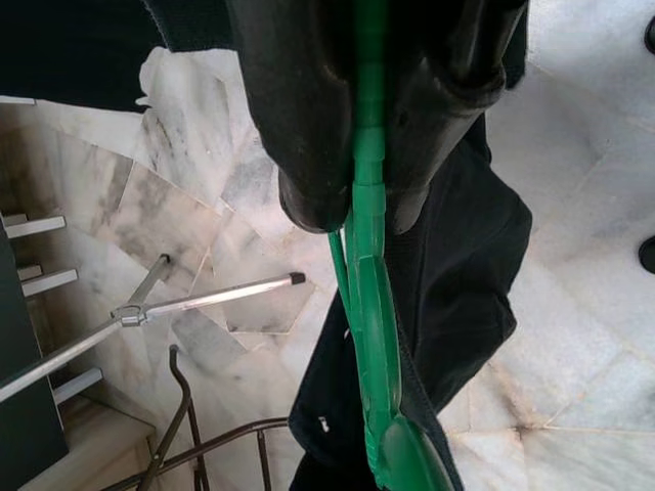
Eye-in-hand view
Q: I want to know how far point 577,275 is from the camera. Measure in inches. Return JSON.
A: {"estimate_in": 25.8}
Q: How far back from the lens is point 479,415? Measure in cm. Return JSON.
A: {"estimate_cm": 80.9}
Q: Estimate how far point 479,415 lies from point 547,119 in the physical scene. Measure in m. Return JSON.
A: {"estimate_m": 0.569}
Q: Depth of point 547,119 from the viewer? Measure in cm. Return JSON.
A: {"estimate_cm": 61.9}
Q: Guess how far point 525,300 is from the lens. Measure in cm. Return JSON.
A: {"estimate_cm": 70.6}
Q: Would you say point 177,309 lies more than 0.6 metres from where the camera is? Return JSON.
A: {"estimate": true}
